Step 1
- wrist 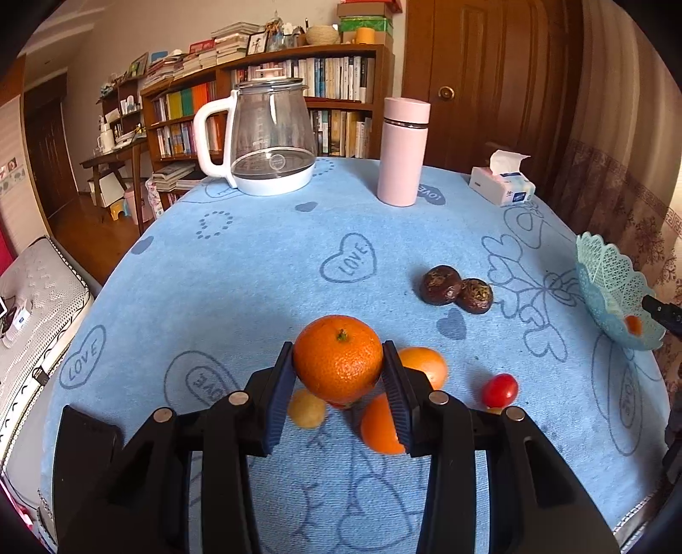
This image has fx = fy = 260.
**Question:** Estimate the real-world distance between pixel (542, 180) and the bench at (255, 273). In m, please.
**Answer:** Approx. 1.330 m

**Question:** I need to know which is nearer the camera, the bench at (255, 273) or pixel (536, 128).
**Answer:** The bench at (255, 273)

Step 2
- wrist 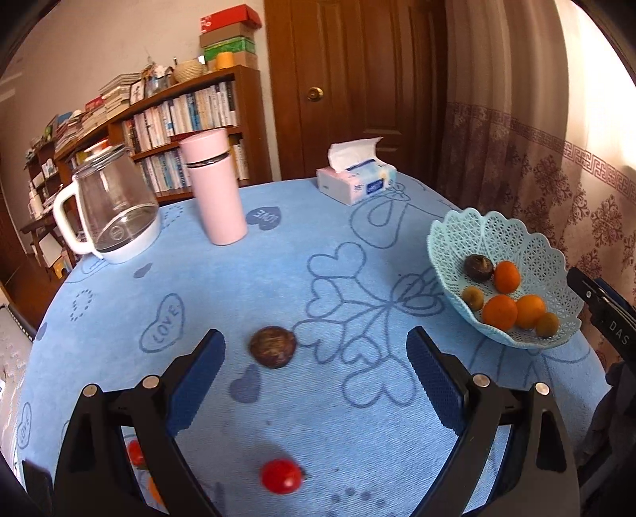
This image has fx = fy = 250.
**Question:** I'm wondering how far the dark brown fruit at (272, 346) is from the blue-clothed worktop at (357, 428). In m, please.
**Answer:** Approx. 0.096 m

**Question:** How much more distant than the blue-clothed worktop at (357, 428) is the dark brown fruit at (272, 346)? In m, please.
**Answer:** Approx. 0.041 m

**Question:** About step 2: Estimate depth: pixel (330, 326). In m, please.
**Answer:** Approx. 0.228 m

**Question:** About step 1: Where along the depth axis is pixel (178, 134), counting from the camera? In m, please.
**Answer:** Approx. 1.275 m

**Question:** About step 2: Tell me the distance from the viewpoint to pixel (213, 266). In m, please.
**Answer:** Approx. 0.303 m

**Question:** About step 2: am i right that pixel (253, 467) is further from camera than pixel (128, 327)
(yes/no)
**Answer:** No

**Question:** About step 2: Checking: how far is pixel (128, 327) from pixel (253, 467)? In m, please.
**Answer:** Approx. 0.215 m

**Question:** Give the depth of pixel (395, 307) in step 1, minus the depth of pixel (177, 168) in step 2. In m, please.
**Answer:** -0.789 m

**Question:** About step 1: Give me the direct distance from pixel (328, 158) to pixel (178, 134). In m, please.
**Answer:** Approx. 1.455 m

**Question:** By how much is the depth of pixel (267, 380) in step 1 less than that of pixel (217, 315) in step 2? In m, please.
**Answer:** 0.154 m

